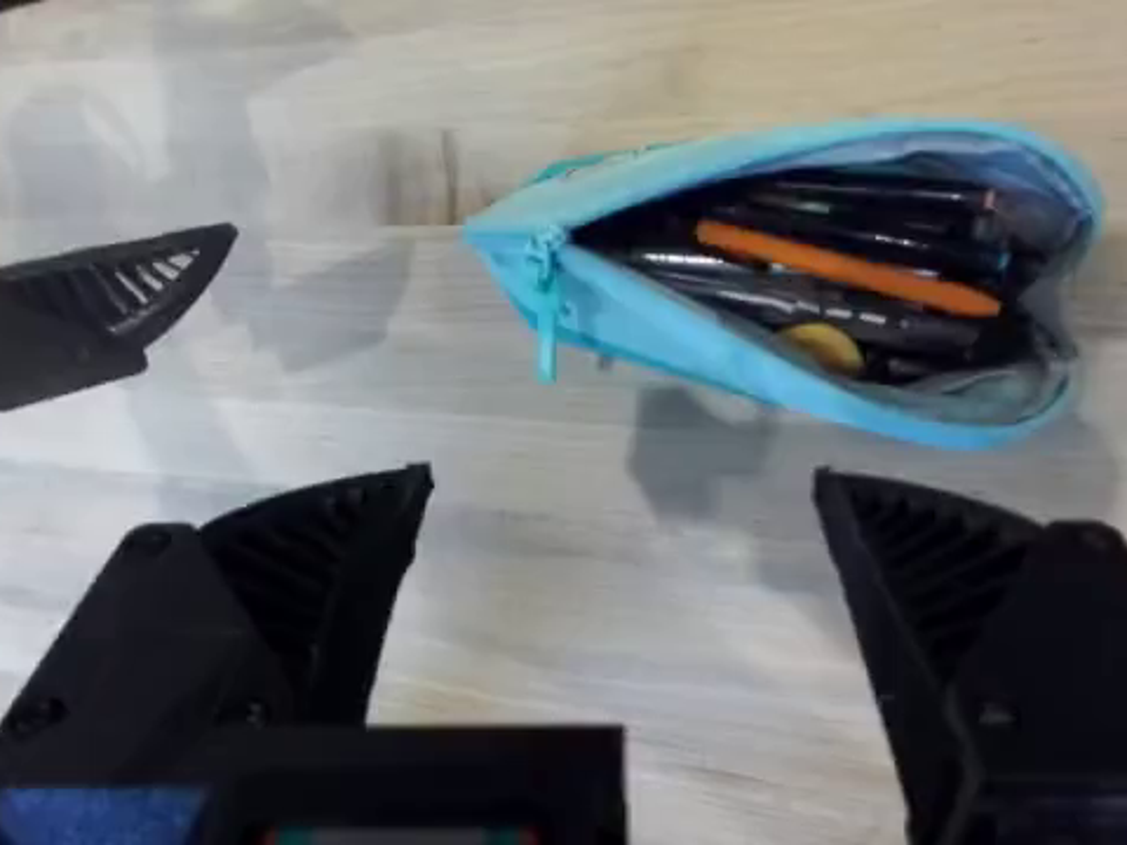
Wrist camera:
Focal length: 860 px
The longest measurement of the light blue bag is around 215 millimeters.
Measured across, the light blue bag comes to 86 millimeters.
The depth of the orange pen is 320 millimeters.
